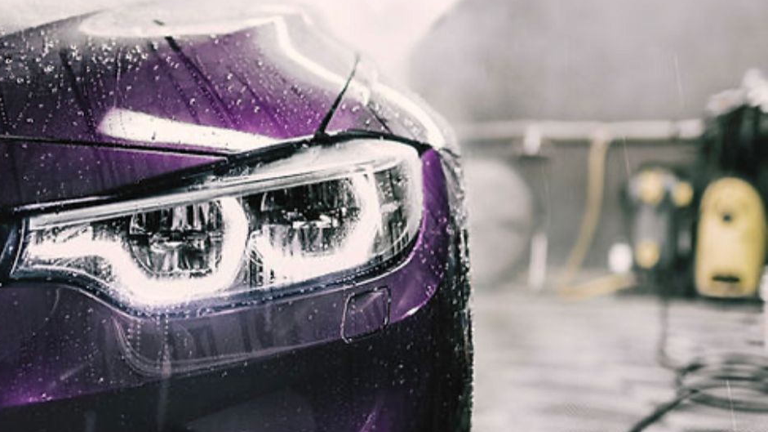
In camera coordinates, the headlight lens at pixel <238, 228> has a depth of 1.85 metres.
